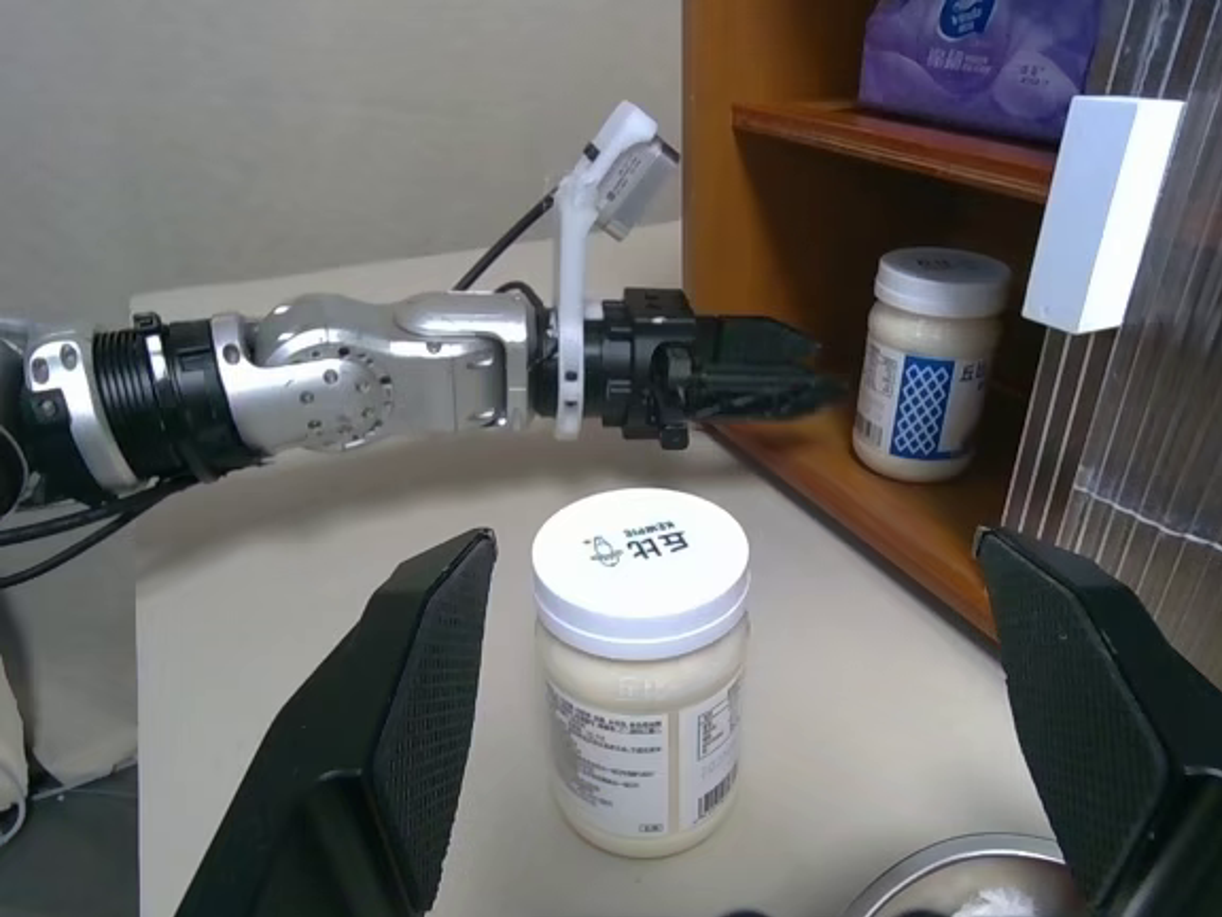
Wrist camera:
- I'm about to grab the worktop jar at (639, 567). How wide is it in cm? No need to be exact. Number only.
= 5
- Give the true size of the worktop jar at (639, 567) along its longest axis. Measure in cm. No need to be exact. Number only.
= 10
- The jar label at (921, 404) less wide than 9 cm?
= yes
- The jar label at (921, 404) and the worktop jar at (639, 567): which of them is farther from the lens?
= jar label
